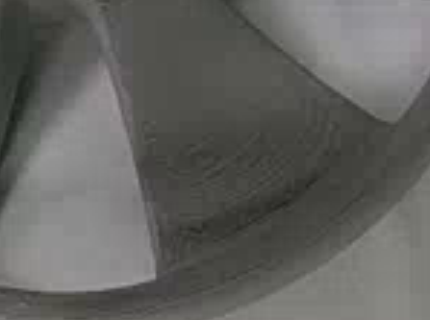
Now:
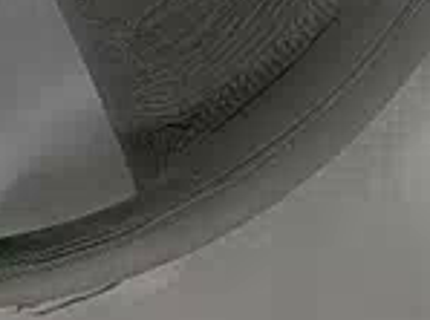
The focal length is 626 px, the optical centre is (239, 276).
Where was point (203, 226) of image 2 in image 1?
[201, 312]
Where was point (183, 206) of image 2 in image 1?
[188, 296]
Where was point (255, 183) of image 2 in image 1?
[243, 288]
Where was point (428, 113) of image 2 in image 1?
[398, 242]
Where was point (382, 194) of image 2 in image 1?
[352, 299]
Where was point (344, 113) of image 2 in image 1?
[317, 248]
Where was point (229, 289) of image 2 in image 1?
out of view
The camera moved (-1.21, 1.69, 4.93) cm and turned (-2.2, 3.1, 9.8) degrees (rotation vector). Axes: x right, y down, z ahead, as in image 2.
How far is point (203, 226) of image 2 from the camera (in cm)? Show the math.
Match in image 1: (201, 312)
Lens distortion: small
Corrected for the turn = (201, 312) rotated by (2.2, -3.1, -9.8) degrees = (172, 297)
Disparity in y = 297 - 226 = 71 px
Pixels from centre = 297 - 276 = 21 px
Depth = (focal length · move down - pixels from centre · move ahead) / disparity = (626 · 1.69 - 21 · 4.93) / 71 = (1057.94 - 103.53) / 71 = 954.41 / 71 = 13.4 cm
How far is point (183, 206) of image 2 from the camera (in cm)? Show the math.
Match in image 1: (188, 296)
Lens distortion: small
Corrected for the turn = (188, 296) rotated by (2.2, -3.1, -9.8) degrees = (156, 283)
Disparity in y = 283 - 206 = 77 px
Pixels from centre = 283 - 276 = 7 px
Depth = (focal length · move down - pixels from centre · move ahead) / disparity = (626 · 1.69 - 7 · 4.93) / 77 = (1057.94 - 34.51) / 77 = 1023.43 / 77 = 13.3 cm
